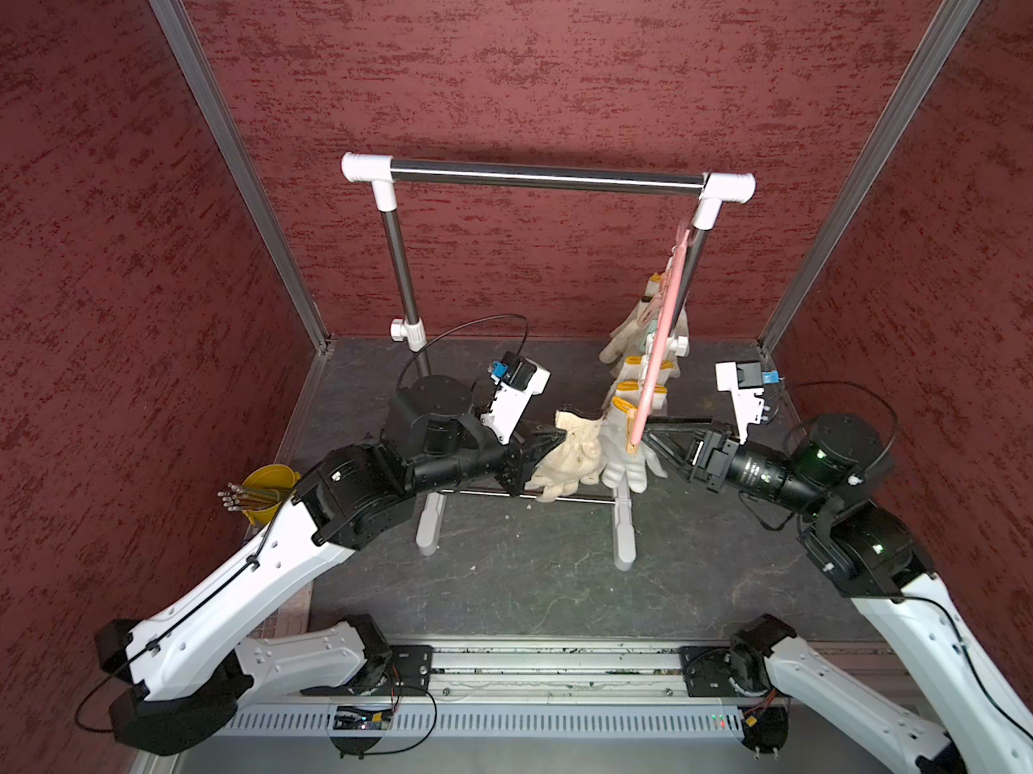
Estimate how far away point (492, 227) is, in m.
1.003
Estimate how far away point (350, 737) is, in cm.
71.7
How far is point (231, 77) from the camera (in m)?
0.793
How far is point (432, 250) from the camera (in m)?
1.055
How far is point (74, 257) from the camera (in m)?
0.580
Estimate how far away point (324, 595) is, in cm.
82.7
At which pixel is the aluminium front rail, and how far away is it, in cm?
(532, 672), 76.6 cm
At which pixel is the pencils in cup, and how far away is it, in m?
(235, 498), 0.754 m
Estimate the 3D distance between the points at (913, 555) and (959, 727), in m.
0.144
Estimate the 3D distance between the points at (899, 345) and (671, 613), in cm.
63.1
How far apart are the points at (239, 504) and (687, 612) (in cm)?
77.6
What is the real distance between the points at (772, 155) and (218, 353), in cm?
109.4
